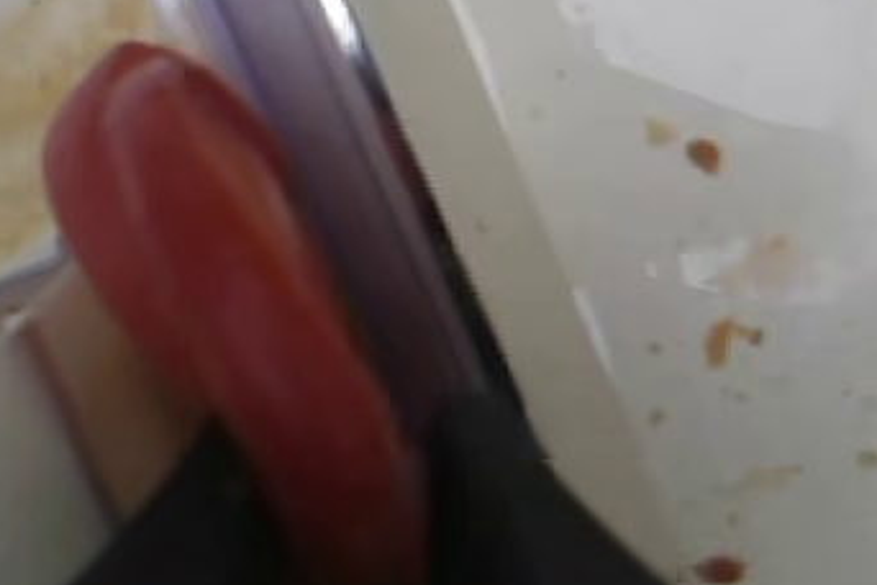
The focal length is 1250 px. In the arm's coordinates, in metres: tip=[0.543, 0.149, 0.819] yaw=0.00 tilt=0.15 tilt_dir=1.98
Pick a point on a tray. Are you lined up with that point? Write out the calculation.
Tray: pixel (375, 127)
Spot straight below the gripper: (362, 485)
Offset right in the picture ≈ 0.000 m
Offset up in the picture ≈ 0.028 m
Picture right, in the arm's axes = (cos(yaw), sin(yaw)) = (cos(0.00), sin(0.00)) = (1.000, 0.000)
Picture up, in the arm's axes = (-sin(yaw), cos(yaw)) = (0.000, 1.000)
Move = offset right * picture right + offset up * picture up = 0.000 * (1.000, 0.000) + 0.028 * (0.000, 1.000) = (0.000, 0.028) m
New position = tip + move = (0.543, 0.149) + (0.000, 0.028) = (0.543, 0.177) m
Distance to move = sqrt(0.000^2 + 0.028^2) = 0.028 m
Lined up (within 0.02 m)? 0.028 >= 0.02, so no
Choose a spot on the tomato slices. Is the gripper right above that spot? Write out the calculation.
Tomato slices: pixel (232, 386)
Spot straight below the gripper: (362, 485)
Offset right in the picture ≈ -0.011 m
Offset up in the picture ≈ 0.015 m
Picture right, in the arm's axes = (cos(yaw), sin(yaw)) = (cos(0.00), sin(0.00)) = (1.000, 0.000)
Picture up, in the arm's axes = (-sin(yaw), cos(yaw)) = (0.000, 1.000)
Move = offset right * picture right + offset up * picture up = -0.011 * (1.000, 0.000) + 0.015 * (0.000, 1.000) = (-0.011, 0.015) m
New position = tip + move = (0.543, 0.149) + (-0.011, 0.015) = (0.532, 0.164) m
Distance to move = sqrt((-0.011)^2 + 0.015^2) = 0.019 m
Lined up (within 0.02 m)? 0.019 < 0.02, so yes
